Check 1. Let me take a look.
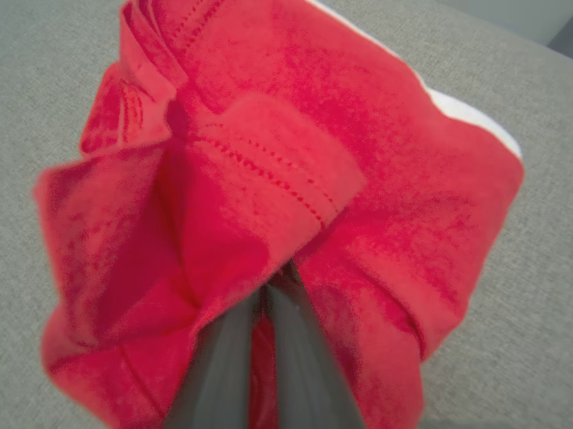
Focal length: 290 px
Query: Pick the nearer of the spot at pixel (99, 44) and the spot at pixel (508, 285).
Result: spot at pixel (508, 285)
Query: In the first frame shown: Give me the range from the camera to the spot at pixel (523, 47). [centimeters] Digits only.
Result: 19.9
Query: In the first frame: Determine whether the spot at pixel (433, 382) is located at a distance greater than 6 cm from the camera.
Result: yep
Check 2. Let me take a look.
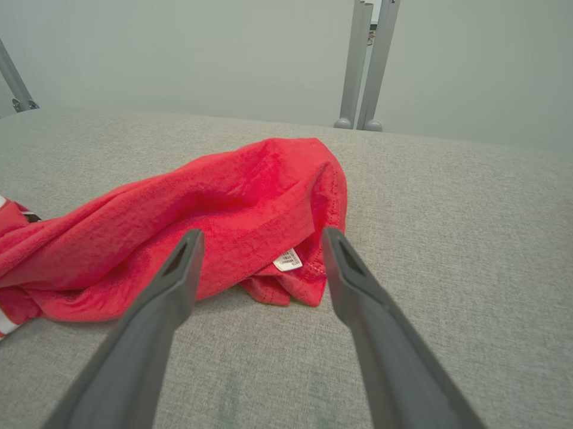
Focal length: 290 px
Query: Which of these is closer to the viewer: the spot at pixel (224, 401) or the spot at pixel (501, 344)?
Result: spot at pixel (224, 401)
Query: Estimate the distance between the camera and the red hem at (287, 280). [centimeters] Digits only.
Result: 19.0
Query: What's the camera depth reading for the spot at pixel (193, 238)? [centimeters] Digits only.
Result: 9.8
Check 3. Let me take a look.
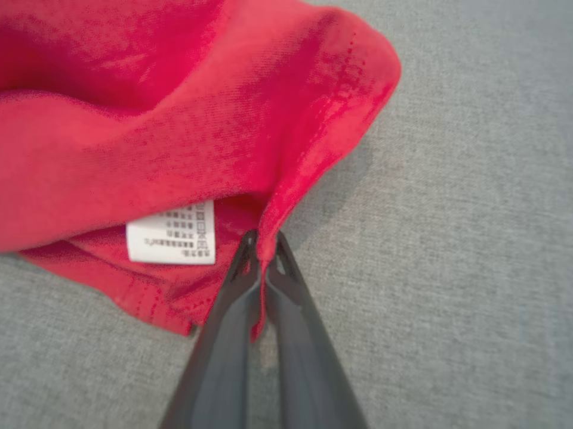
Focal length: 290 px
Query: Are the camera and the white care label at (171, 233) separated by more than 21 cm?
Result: nope
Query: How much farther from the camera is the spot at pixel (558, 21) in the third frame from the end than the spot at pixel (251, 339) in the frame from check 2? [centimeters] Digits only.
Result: 22.0
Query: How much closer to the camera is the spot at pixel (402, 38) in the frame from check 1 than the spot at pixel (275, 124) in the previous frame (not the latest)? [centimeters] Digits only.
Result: 23.7
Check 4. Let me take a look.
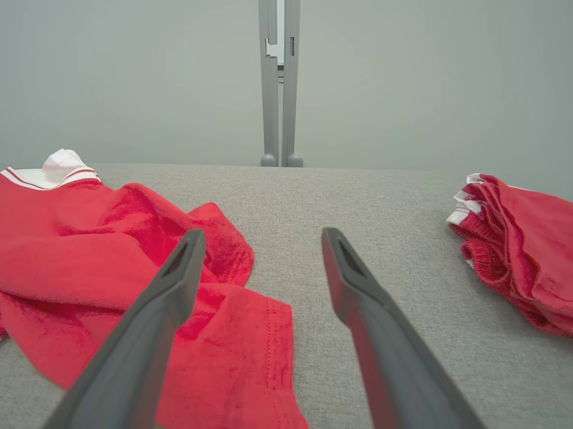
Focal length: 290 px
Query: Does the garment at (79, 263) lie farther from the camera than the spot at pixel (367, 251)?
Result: nope
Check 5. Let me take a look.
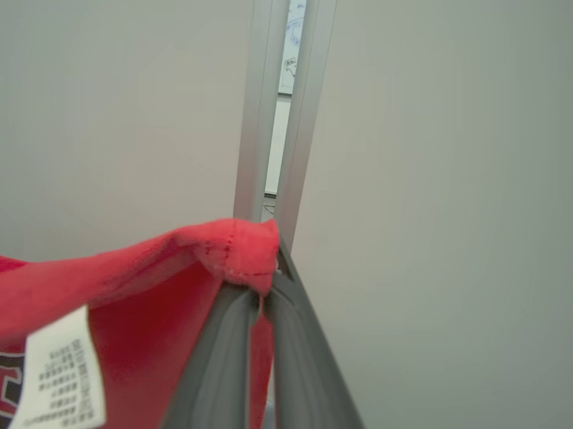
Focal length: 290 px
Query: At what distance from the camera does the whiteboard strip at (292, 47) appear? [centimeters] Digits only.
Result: 32.9
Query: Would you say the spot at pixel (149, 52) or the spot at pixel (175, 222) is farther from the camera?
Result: spot at pixel (175, 222)
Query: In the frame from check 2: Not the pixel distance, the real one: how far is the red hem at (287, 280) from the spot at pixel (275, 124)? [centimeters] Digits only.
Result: 29.5
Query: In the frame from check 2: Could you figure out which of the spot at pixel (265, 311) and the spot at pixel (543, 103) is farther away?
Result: spot at pixel (543, 103)
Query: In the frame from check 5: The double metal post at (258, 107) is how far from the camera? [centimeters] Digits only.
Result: 34.6
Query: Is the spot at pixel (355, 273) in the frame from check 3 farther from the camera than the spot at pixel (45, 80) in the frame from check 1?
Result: nope
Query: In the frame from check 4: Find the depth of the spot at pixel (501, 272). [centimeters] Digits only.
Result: 26.9
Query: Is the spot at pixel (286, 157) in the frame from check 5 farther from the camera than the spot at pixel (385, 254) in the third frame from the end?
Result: yep
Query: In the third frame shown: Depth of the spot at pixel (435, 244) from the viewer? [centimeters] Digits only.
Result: 11.1
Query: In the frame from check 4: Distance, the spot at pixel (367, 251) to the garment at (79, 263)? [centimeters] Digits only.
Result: 25.5
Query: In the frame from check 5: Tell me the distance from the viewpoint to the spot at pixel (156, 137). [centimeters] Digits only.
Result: 36.4
